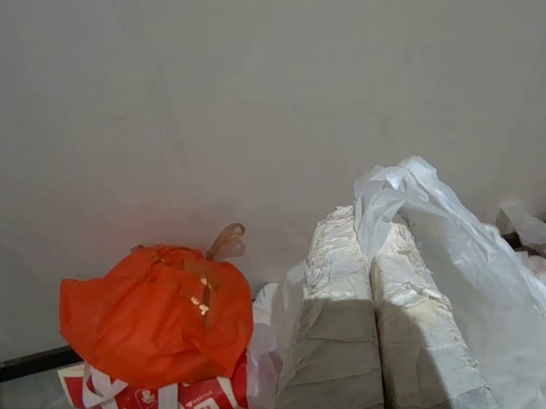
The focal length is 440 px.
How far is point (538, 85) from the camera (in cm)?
66.6
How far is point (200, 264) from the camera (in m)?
0.616
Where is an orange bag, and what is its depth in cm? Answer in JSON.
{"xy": [156, 318], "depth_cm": 54.6}
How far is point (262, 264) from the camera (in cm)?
78.9
